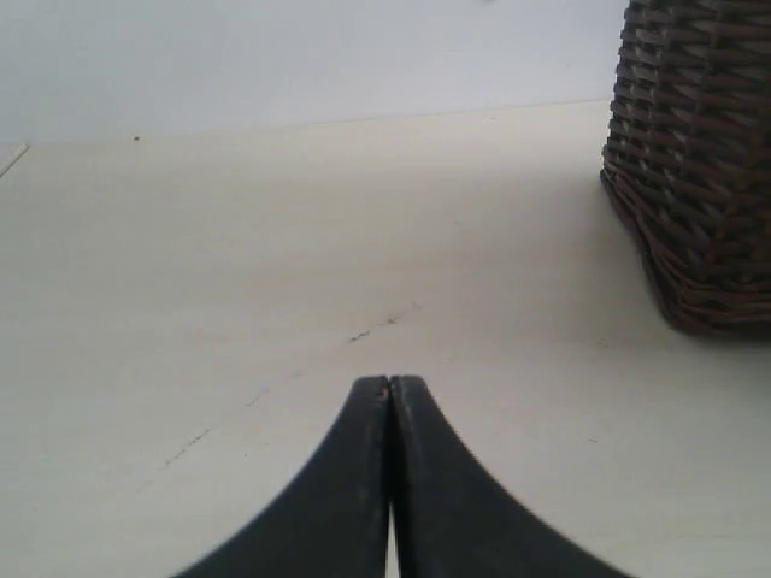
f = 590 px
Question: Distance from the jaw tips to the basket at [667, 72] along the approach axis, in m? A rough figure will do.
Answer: 0.30 meters.

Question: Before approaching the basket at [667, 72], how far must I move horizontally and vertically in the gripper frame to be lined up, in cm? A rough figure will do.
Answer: 18 centimeters to the right and 5 centimeters up.

